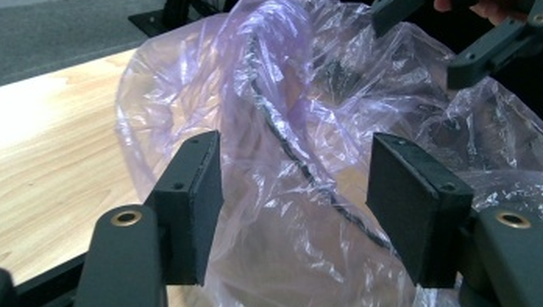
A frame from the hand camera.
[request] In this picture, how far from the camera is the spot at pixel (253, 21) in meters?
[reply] ~0.17m
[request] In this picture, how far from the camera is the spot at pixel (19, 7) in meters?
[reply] ~1.41m
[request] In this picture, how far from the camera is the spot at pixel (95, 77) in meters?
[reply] ~0.45m
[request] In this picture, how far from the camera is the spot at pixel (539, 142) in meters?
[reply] ~0.22m
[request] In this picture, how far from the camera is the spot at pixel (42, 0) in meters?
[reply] ~1.49m
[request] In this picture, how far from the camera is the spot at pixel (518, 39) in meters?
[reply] ~0.18m
